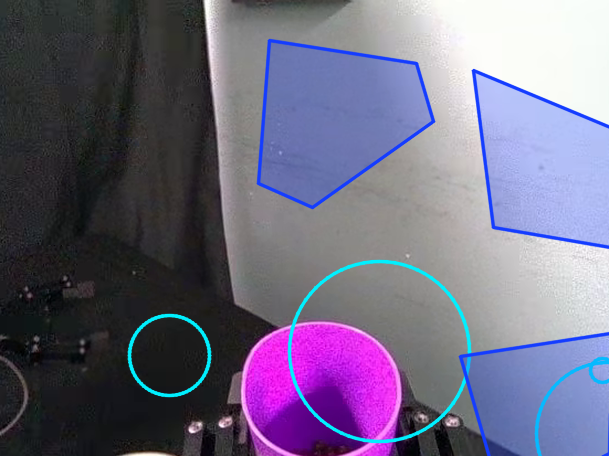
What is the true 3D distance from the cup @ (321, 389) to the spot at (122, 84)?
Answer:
Approximately 875 mm
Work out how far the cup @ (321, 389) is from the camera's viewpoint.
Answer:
Approximately 165 mm
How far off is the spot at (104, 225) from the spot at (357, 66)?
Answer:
Approximately 629 mm
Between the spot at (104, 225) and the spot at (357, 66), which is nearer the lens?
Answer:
The spot at (357, 66)
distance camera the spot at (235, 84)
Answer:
Approximately 956 mm
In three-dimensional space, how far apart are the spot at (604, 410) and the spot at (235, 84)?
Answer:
Approximately 901 mm
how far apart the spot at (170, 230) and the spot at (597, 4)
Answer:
Approximately 872 mm
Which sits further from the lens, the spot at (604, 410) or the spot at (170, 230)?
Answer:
The spot at (170, 230)
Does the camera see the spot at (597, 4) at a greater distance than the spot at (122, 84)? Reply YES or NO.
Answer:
NO
